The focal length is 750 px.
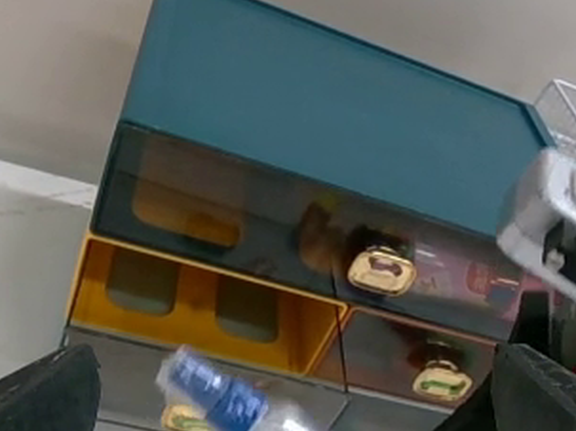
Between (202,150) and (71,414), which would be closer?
(71,414)

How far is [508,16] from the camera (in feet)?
2.20

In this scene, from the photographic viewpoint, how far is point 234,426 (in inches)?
11.49

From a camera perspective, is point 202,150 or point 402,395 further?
point 402,395

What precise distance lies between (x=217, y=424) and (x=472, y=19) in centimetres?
49.6

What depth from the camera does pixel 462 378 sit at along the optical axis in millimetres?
484

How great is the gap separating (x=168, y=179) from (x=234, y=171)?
1.38 inches

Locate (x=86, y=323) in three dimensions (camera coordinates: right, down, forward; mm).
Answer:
(-124, 67, 459)

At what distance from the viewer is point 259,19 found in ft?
1.81

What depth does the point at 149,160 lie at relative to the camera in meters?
0.39

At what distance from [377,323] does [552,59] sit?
0.37 meters

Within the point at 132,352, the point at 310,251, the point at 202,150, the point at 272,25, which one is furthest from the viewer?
the point at 272,25

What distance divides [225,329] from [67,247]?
200 mm

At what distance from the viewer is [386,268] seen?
428mm

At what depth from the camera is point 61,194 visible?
68.5 centimetres

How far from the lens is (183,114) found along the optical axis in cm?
40.4

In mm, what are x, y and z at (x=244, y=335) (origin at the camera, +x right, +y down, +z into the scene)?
(-30, 82, 503)

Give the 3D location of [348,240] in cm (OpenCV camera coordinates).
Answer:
(3.5, 1.5, 42.7)

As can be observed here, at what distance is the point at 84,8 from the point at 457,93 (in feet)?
1.05

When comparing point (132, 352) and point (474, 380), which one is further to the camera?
point (474, 380)

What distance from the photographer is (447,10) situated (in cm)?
66.5

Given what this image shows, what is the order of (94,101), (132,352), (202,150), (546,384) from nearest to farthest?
(546,384) < (202,150) < (132,352) < (94,101)

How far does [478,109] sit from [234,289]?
0.776ft
